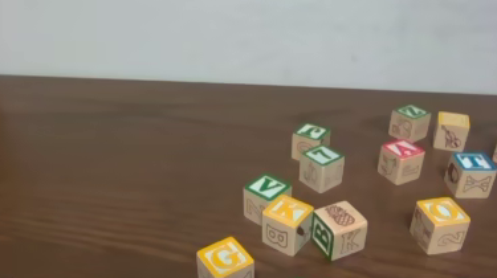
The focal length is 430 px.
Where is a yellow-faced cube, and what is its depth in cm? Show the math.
Location: (440, 219)
Edge pixels: (440, 199), (440, 253)
Apparent size = 253 − 199 = 54 px
Actual size ≈ 4.1 cm
Distance from the camera = focal length × actual size ÷ apparent size = 430 × 4.1 ÷ 54 = 32.6 cm
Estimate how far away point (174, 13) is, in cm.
60.1
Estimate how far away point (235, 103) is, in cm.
57.2
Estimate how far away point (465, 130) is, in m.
0.44
